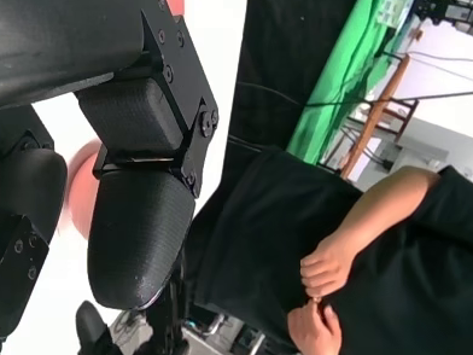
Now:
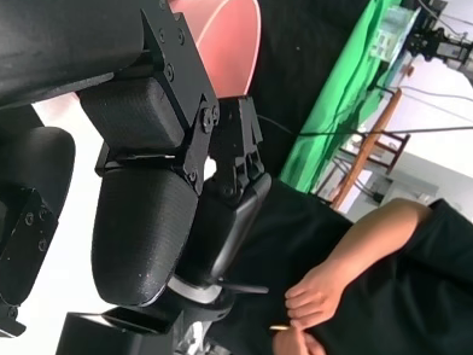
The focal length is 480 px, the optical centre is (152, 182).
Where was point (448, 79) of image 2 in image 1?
[457, 42]
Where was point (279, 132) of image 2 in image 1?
[286, 103]
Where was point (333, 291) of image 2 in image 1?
[345, 260]
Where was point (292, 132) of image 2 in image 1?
[299, 103]
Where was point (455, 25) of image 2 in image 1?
out of view
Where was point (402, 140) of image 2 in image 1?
[411, 107]
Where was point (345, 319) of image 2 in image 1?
[355, 287]
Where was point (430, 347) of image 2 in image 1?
[438, 311]
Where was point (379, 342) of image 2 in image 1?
[388, 307]
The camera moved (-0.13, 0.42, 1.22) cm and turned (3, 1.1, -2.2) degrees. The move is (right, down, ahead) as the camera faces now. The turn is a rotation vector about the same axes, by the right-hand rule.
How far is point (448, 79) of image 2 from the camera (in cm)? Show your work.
Match in image 1: (457, 42)
Lens distortion: small
With the camera's turn undone = (457, 42) rotated by (-3, -1.1, 2.2) degrees = (445, 82)
Parallax in x = 445 - 448 = -3 px, too small to triangulate
Depth by eye: about 170.9 cm
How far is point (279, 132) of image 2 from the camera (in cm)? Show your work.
Match in image 1: (286, 103)
Lens distortion: small
With the camera's turn undone = (286, 103) rotated by (-3, -1.1, 2.2) degrees = (278, 134)
Parallax in y = 134 - 132 = 2 px, too small to triangulate
Depth by eye: about 107.7 cm
